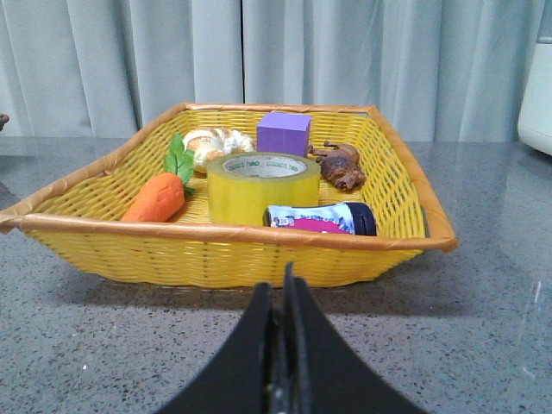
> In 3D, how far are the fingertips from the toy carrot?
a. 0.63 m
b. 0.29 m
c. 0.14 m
b
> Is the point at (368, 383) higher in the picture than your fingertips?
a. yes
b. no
b
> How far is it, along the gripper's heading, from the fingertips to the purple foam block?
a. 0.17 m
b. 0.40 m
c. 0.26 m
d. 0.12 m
b
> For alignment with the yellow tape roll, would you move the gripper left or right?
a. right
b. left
b
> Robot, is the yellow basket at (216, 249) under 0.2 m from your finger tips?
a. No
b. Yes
b
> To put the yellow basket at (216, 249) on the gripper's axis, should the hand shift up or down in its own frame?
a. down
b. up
a
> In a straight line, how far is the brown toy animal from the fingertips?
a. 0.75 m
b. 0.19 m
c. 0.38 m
c
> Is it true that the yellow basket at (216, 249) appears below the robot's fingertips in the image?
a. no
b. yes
a
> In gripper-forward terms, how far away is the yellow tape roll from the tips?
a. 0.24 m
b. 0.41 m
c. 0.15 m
a
